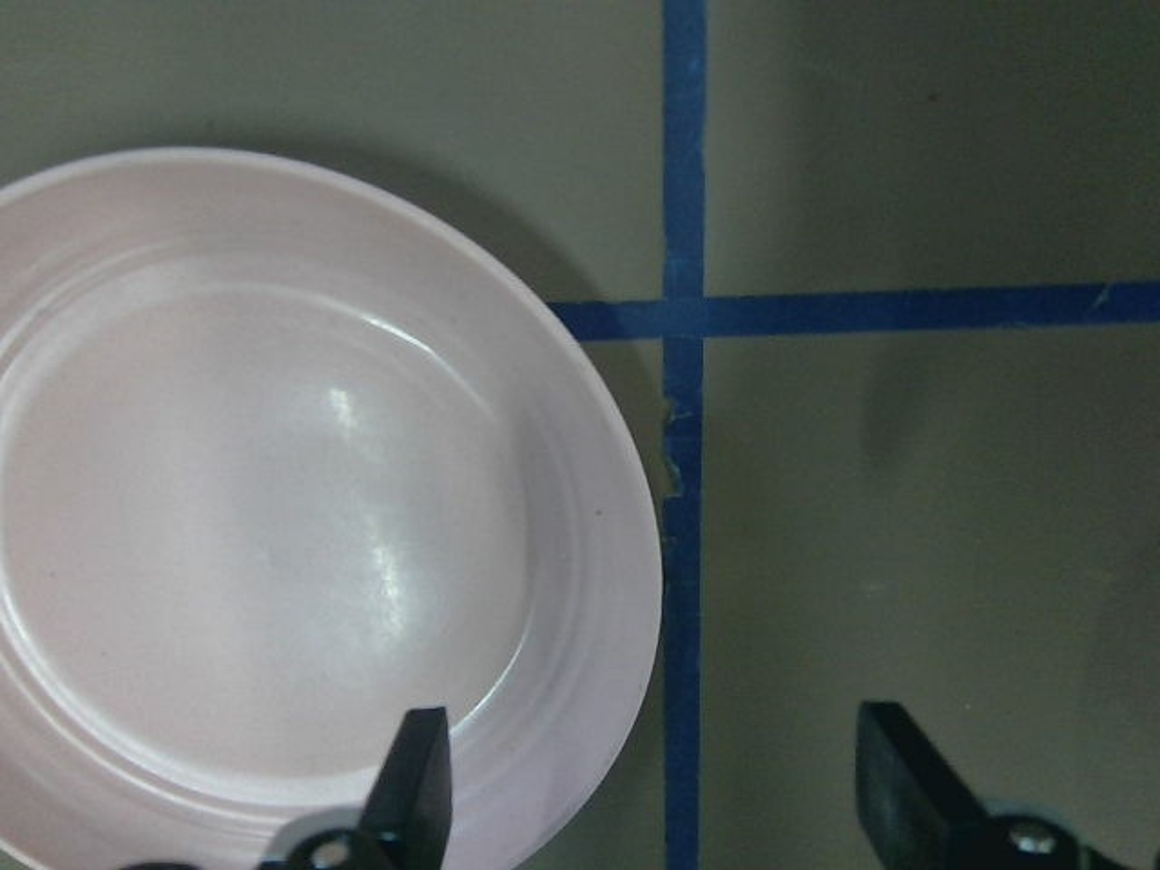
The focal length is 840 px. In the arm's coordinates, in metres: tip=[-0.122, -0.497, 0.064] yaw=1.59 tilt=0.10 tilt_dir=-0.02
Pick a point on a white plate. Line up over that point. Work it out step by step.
White plate: at (323, 490)
Going straight down, the gripper lands at: (636, 625)
Offset right in the image: about -0.079 m
Offset up in the image: about 0.033 m
Image right, in the arm's axes = (cos(yaw), sin(yaw)) = (cos(1.59), sin(1.59)) = (-0.019, 1.000)
Image up, in the arm's axes = (-sin(yaw), cos(yaw)) = (-1.000, -0.019)
Move = offset right * image right + offset up * image up = -0.079 * (-0.019, 1.000) + 0.033 * (-1.000, -0.019) = (-0.031, -0.080) m
New position = tip + move = (-0.122, -0.497) + (-0.031, -0.080) = (-0.153, -0.577) m
Length of the move = sqrt((-0.031)^2 + (-0.080)^2) = 0.086 m
Lined up before moving (within 0.02 m)? 0.086 >= 0.02, so no
